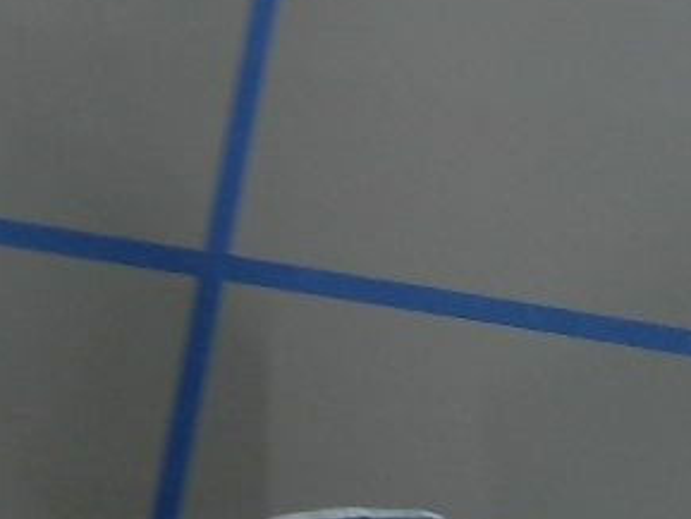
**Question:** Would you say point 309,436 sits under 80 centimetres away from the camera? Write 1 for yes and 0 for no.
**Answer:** 1

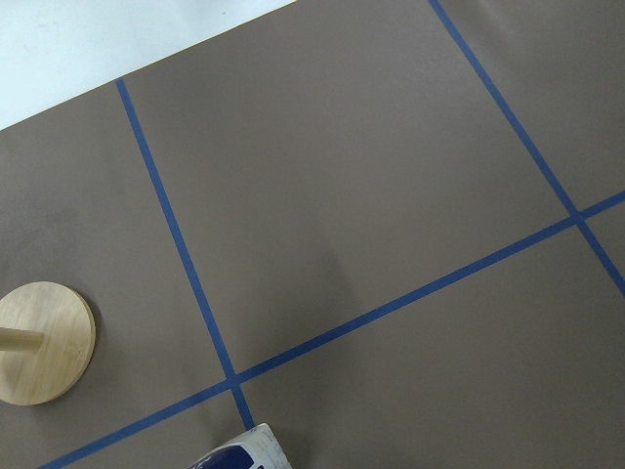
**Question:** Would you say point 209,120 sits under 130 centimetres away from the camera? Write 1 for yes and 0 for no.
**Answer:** 1

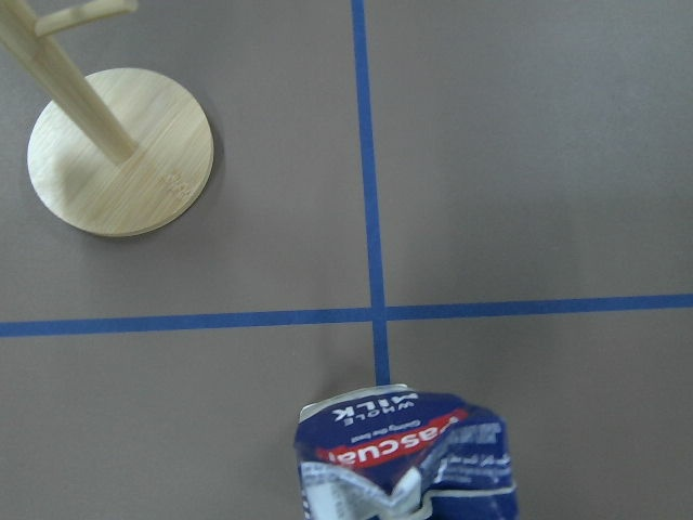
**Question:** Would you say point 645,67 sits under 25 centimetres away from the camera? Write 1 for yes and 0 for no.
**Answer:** 0

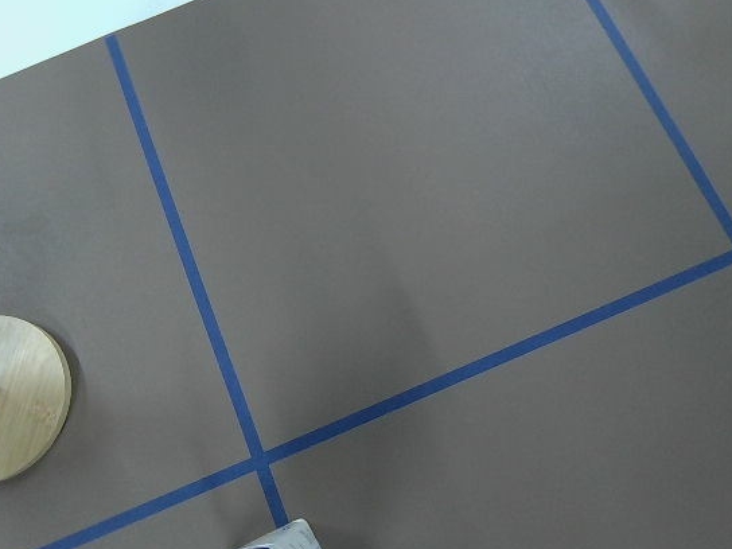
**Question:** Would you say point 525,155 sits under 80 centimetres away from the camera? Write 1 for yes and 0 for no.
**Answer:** 1

